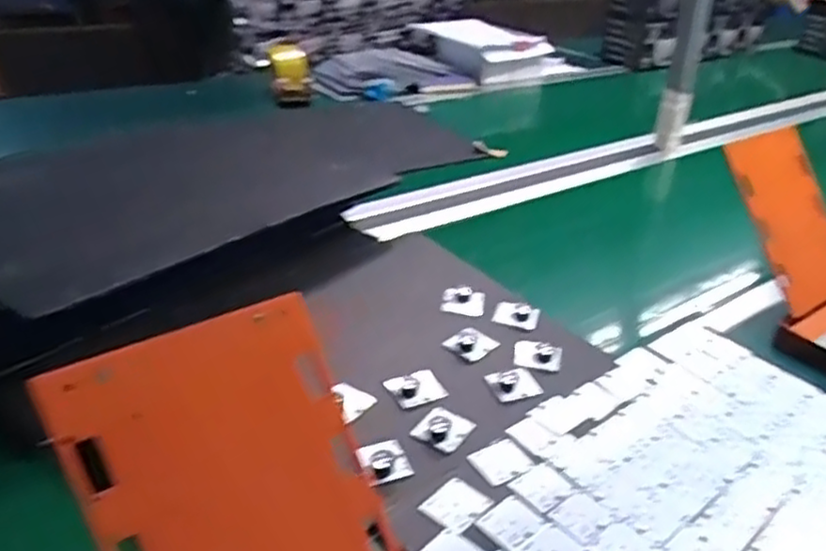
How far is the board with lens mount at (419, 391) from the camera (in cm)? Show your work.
Opposite edges: (383, 382), (448, 395)
Physical size ≈ 7.1 cm
Apparent size = √((448 − 383)² + (395 − 382)²) = 66 px
Focal length ≈ 710 px
Depth = focal length × physical size / apparent size = 710 × 7.1 / 66 = 76.4 cm
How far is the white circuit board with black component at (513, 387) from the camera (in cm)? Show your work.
Opposite edges: (484, 377), (543, 392)
Physical size ≈ 6.7 cm
Apparent size = √((543 − 484)² + (392 − 377)²) = 61 px
Depth = focal length × physical size / apparent size = 710 × 6.7 / 61 = 78.0 cm
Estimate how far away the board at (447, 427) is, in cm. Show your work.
Opposite edges: (421, 419), (463, 441)
Physical size ≈ 4.8 cm
Apparent size = √((463 − 421)² + (441 − 419)²) = 47 px
Depth = focal length × physical size / apparent size = 710 × 4.8 / 47 = 72.5 cm
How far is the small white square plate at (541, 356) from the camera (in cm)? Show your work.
Opposite edges: (513, 352), (561, 360)
Physical size ≈ 5.8 cm
Apparent size = √((561 − 513)² + (360 − 352)²) = 49 px
Depth = focal length × physical size / apparent size = 710 × 5.8 / 49 = 84.0 cm
